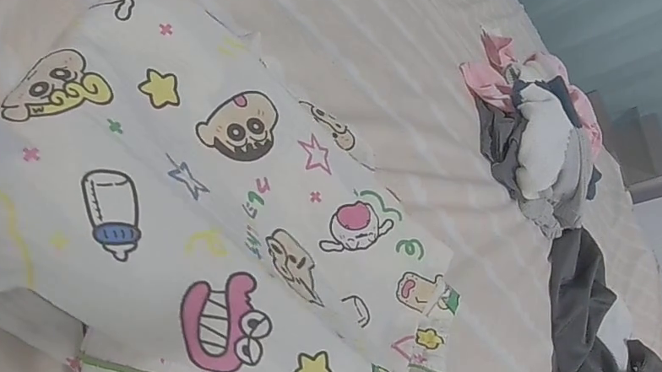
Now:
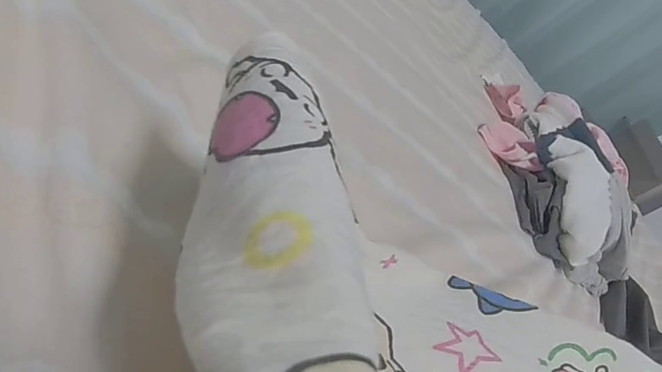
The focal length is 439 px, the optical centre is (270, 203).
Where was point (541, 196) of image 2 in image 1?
[503, 129]
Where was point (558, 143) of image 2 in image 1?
[530, 90]
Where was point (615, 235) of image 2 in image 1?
[570, 181]
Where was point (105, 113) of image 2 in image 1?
out of view
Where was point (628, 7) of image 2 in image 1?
out of view
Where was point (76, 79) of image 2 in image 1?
out of view
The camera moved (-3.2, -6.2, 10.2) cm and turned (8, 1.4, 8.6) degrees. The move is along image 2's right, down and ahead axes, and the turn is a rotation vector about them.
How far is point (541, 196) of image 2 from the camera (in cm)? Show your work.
In image 1: (503, 129)
Lens distortion: too large to triangulate
Depth by eye ≈ 48.1 cm
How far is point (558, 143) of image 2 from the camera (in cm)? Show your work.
In image 1: (530, 90)
Lens distortion: too large to triangulate
Depth by eye ≈ 51.4 cm
